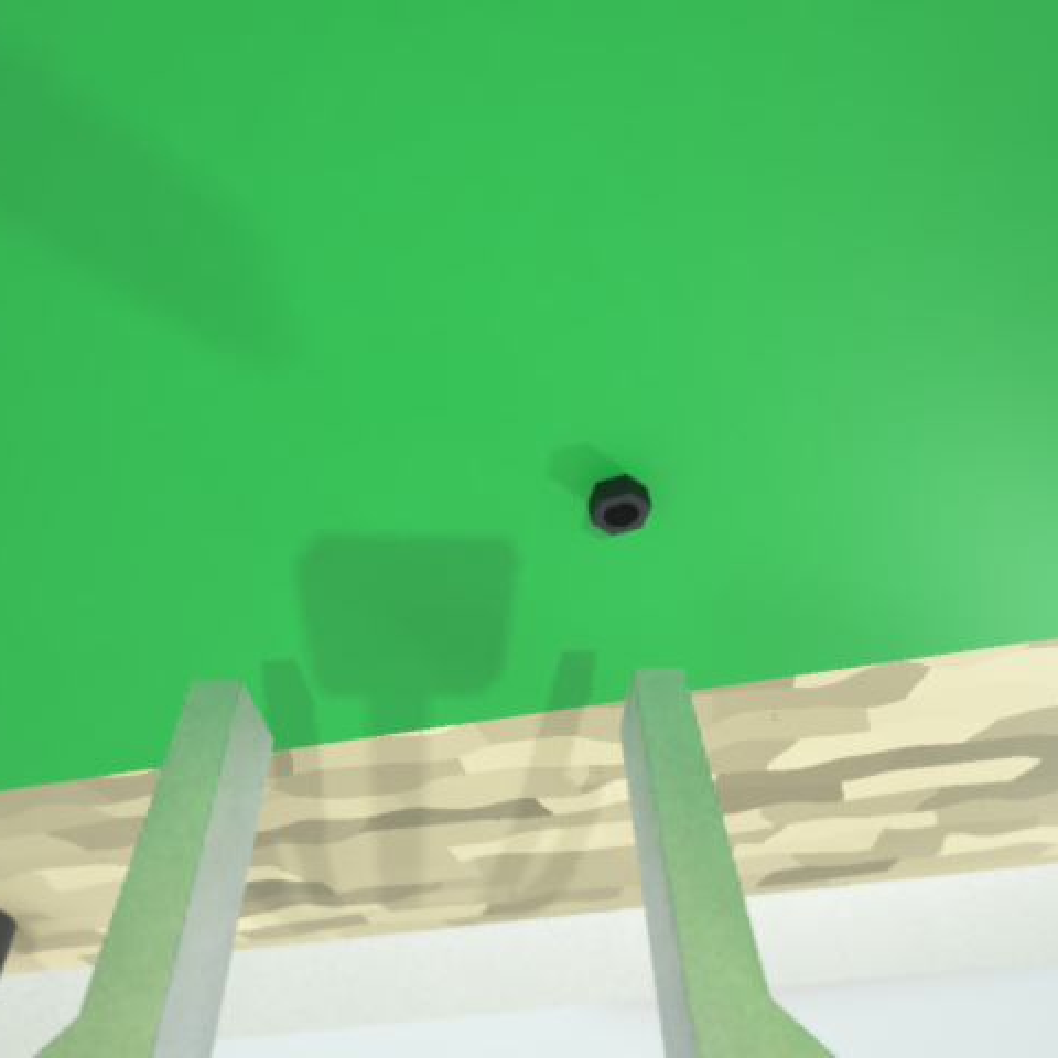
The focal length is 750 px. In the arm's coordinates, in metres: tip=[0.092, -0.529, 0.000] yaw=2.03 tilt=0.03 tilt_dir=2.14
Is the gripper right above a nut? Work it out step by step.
Nut: pixel (622, 512)
Spot straight below the gripper: (441, 545)
Offset right in the image ≈ 0.034 m
Offset up in the image ≈ 0.009 m
Image right, in the arm's axes = (cos(yaw), sin(yaw)) = (cos(2.03), sin(2.03)) = (-0.443, 0.896)
Image up, in the arm's axes = (-sin(yaw), cos(yaw)) = (-0.896, -0.443)
Move = offset right × image right + offset up × image up = 0.034 × (-0.443, 0.896) + 0.009 × (-0.896, -0.443) = (-0.023, 0.026) m
Goal = tip + move = (0.092, -0.529) + (-0.023, 0.026) = (0.069, -0.503) m
Distance to move = √((-0.023)² + 0.026²) = 0.035 m
Lined up (within 0.02 m)? 0.035 ≥ 0.02, so no
